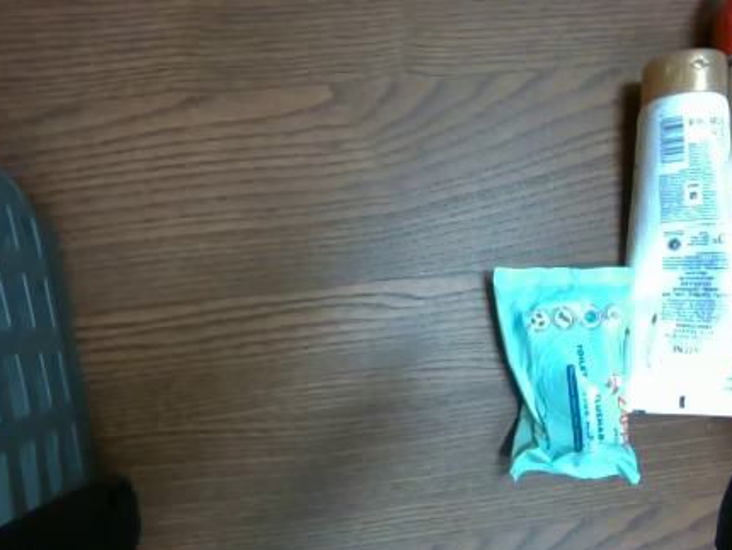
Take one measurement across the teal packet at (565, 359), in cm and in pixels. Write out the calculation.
True size ≈ 12.2 cm
Edge pixels: (563, 269), (569, 475)
Size in the image = sqrt((569 - 563)^2 + (475 - 269)^2) = 206 px
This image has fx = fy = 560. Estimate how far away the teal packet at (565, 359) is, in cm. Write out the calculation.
Depth = focal length * true size / size in the image = 560 * 12.2 / 206 = 33.2 cm
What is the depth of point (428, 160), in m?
0.341
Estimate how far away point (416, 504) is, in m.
0.335
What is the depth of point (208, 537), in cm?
32.1
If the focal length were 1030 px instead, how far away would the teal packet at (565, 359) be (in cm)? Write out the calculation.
Depth = focal length * true size / size in the image = 1030 * 12.2 / 206 = 61.0 cm
